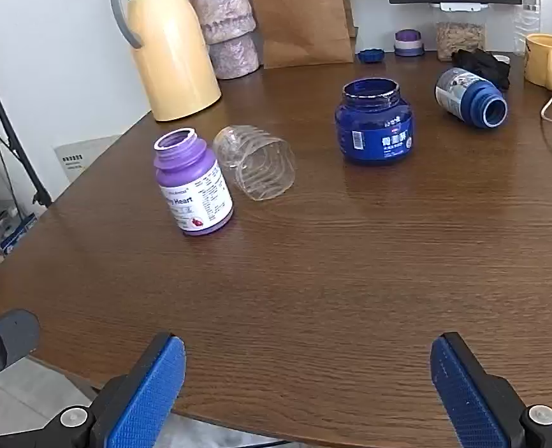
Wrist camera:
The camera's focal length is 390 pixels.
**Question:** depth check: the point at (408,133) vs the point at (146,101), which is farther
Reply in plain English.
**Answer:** Comparing how far the point at (408,133) and the point at (146,101) are from the camera, the farther is the point at (146,101).

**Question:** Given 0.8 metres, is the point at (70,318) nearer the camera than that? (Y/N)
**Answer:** Y

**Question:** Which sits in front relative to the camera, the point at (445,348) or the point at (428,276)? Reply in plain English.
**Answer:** Of the two, the point at (445,348) and the point at (428,276), the one nearest the camera is the point at (445,348).

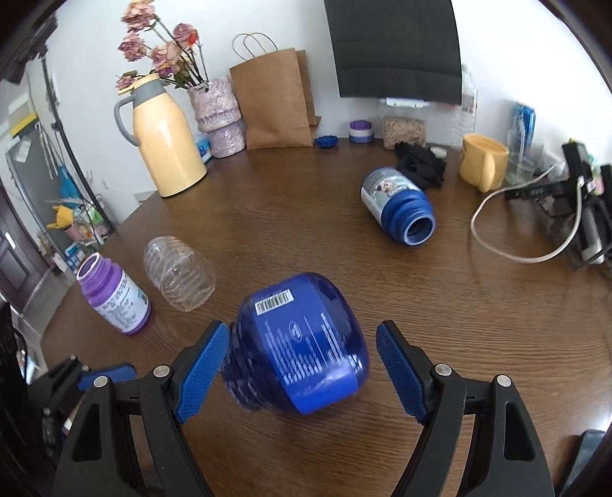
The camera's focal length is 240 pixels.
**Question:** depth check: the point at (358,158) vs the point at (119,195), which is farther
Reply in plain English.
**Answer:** Comparing how far the point at (358,158) and the point at (119,195) are from the camera, the farther is the point at (119,195).

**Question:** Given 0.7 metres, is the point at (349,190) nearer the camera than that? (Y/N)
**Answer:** Y

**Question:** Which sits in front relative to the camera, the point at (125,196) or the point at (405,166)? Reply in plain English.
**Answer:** Of the two, the point at (125,196) and the point at (405,166), the one nearest the camera is the point at (405,166).

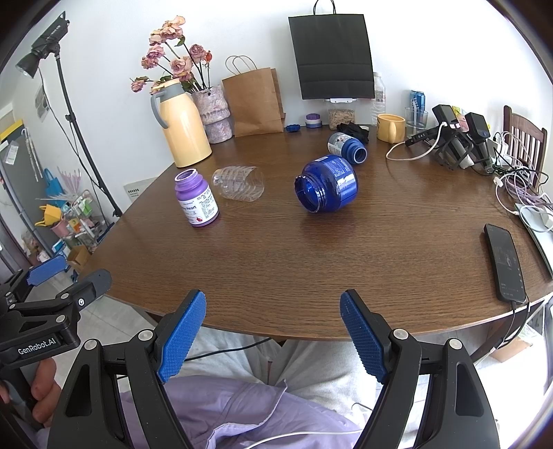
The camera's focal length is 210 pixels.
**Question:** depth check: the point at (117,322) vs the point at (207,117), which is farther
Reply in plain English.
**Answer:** Comparing how far the point at (117,322) and the point at (207,117) are from the camera, the farther is the point at (117,322).

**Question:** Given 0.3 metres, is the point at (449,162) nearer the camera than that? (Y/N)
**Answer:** N

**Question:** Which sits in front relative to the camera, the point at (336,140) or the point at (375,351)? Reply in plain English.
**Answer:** Of the two, the point at (336,140) and the point at (375,351), the one nearest the camera is the point at (375,351).

